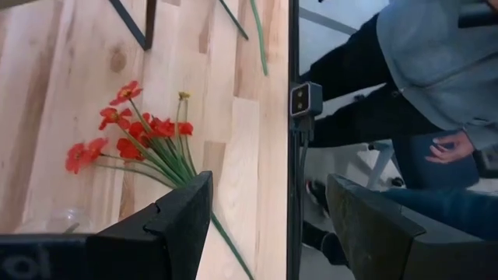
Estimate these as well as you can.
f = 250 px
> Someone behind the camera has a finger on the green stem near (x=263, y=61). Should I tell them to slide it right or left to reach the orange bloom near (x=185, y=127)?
Left
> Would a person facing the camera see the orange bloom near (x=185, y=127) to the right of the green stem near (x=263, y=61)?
Yes
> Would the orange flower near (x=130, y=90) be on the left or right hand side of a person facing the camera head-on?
Right
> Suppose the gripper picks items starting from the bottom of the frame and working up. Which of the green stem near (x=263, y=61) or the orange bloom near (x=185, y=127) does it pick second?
The green stem
